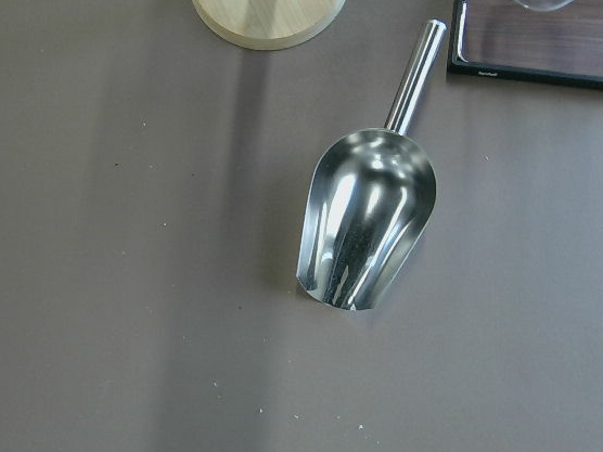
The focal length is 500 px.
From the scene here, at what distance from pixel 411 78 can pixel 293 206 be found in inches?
5.55

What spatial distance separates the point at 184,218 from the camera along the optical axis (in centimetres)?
43.0

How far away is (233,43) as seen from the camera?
17.69 inches

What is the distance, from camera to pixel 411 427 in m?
0.405

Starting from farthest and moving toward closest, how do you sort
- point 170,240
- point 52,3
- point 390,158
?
point 52,3
point 170,240
point 390,158

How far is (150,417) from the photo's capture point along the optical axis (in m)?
0.411

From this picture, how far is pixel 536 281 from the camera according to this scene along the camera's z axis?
417 millimetres

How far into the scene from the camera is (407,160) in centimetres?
39.7

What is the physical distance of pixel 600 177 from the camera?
426mm

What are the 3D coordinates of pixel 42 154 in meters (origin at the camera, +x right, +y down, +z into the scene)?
(-0.231, -0.064, 0.441)

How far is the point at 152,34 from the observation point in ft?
1.484

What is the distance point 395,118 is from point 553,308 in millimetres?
201

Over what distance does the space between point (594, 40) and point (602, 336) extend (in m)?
0.252

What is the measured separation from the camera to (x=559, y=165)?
0.428 m

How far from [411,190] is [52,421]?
1.146 feet

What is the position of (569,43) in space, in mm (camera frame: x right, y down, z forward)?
(234, -159, 438)

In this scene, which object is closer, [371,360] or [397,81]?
[371,360]

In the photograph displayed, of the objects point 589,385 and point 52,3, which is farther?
point 52,3

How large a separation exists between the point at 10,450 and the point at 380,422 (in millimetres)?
303

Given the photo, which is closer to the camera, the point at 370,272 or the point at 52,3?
the point at 370,272

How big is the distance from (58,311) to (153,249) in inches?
3.77

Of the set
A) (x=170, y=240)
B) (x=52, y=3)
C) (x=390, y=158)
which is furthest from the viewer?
(x=52, y=3)

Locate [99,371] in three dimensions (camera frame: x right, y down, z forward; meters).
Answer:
(-0.168, 0.121, 0.416)
